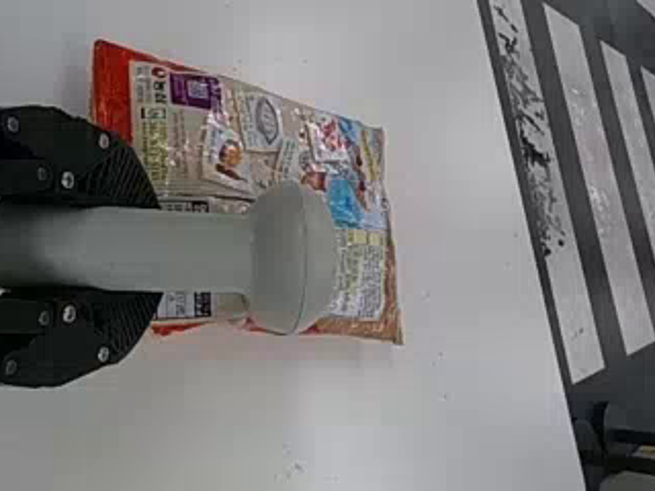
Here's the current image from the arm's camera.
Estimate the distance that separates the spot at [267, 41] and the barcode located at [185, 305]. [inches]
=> 8.9 inches.
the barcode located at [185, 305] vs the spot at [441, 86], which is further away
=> The spot at [441, 86].
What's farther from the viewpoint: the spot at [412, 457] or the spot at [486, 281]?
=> The spot at [486, 281].
